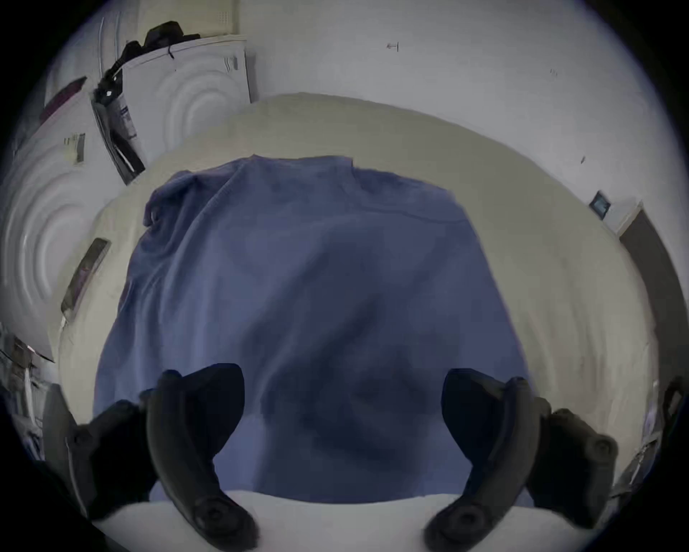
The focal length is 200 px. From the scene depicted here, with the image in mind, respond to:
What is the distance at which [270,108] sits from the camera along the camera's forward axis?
0.46 metres

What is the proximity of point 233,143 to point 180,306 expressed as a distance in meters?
0.33

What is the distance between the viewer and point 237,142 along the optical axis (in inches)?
11.42

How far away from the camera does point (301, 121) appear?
337 millimetres

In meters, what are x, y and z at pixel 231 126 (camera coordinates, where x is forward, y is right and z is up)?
(0.375, -0.292, 0.385)

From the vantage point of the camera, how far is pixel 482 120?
53.8 centimetres

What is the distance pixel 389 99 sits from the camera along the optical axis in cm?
53.6

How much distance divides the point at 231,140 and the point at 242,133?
0.04 m

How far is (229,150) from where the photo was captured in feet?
0.89

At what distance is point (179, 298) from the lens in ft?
0.46

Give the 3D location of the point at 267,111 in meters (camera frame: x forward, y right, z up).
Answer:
(0.431, -0.223, 0.474)

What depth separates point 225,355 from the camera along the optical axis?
0.12 meters

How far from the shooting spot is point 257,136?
0.977 ft

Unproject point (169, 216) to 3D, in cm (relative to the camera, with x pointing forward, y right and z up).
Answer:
(18.0, -21.4, 7.3)
